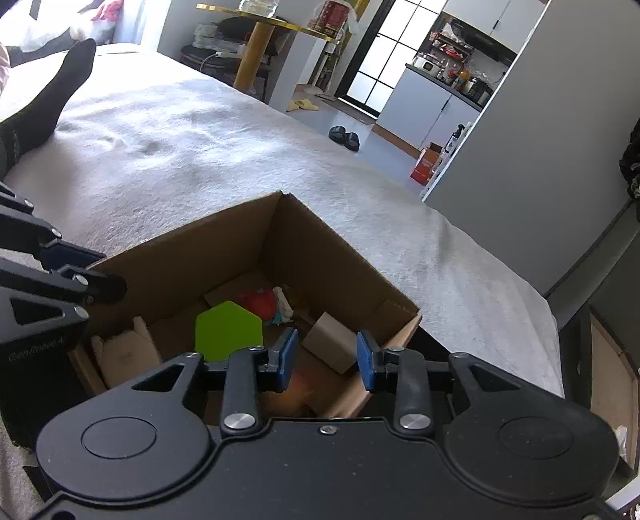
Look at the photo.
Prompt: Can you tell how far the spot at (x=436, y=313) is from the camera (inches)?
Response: It's 15.4 inches away.

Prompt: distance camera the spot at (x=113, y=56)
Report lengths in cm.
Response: It's 67.3 centimetres away.

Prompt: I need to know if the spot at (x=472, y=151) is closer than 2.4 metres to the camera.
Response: Yes

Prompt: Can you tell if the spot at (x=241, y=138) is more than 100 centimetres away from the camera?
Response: No

